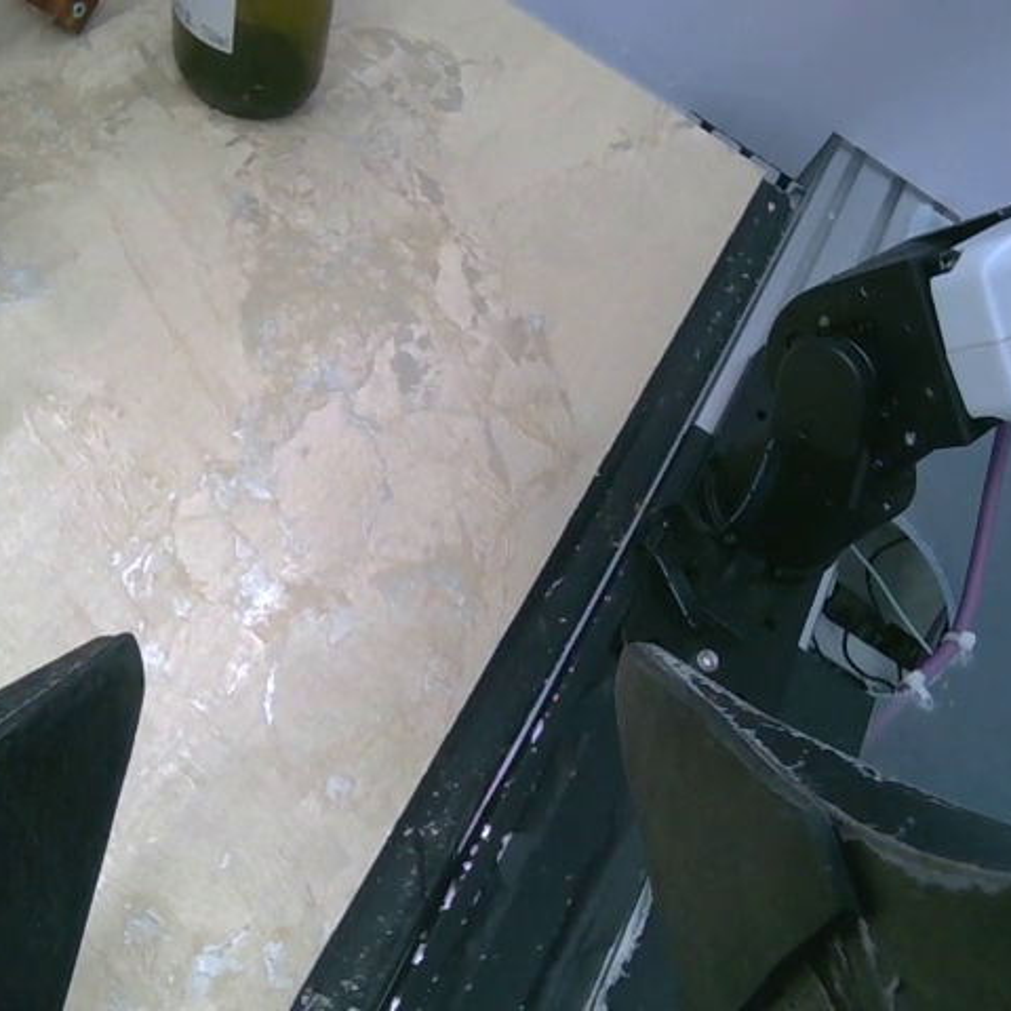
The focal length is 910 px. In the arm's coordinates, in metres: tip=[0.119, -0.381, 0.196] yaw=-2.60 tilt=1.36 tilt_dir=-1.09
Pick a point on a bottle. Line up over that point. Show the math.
Bottle: pixel (251, 43)
Spot straight below the gripper: (261, 846)
Offset right in the image ~ -0.040 m
Offset up in the image ~ 0.331 m
Image right, in the arm's axes = (cos(yaw), sin(yaw)) = (cos(-2.60), sin(-2.60)) = (-0.857, -0.516)
Image up, in the arm's axes = (-sin(yaw), cos(yaw)) = (0.516, -0.857)
Move = offset right * image right + offset up * image up = -0.040 * (-0.857, -0.516) + 0.331 * (0.516, -0.857) = (0.205, -0.263) m
Target = tip + move = (0.119, -0.381) + (0.205, -0.263) = (0.324, -0.644) m
Distance to move = sqrt(0.205**2 + (-0.263)**2) = 0.333 m
Lined up before moving (within 0.02 m)? 0.333 >= 0.02, so no
